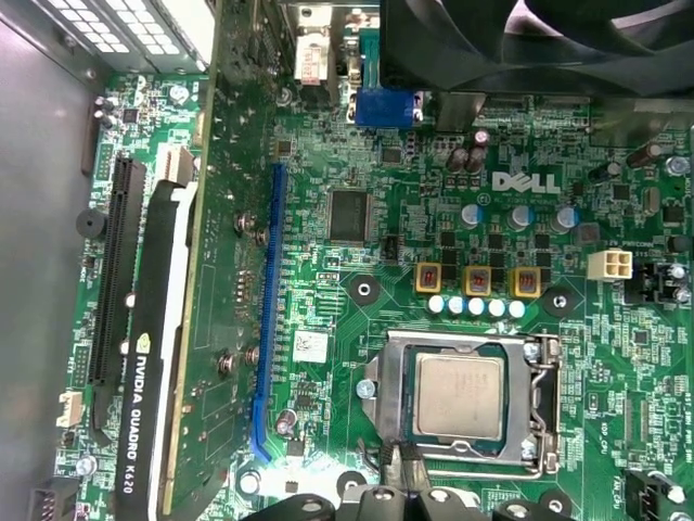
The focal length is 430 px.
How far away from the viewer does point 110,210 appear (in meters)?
0.17

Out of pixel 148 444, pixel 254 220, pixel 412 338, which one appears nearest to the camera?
pixel 148 444

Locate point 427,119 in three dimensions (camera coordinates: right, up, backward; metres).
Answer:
(0.033, 0.060, -0.175)

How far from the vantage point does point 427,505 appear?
0.341 ft

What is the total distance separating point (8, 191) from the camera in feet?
0.50

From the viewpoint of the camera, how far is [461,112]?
0.16 metres

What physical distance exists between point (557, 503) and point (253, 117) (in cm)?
17.5

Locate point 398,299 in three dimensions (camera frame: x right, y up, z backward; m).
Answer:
(0.020, -0.013, -0.169)

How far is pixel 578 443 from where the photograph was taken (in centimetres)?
16.0

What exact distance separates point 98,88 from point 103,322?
0.10m

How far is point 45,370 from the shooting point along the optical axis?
0.550ft

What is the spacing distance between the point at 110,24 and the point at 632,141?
204mm

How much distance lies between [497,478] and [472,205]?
0.10 m

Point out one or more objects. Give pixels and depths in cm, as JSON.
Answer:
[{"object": "motherboard", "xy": [326, 142], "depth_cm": 17.6}, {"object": "cpu", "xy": [461, 396], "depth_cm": 15.9}]

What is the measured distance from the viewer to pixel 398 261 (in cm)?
17.0

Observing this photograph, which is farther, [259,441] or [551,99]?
[551,99]

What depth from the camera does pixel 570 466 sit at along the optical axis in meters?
0.16
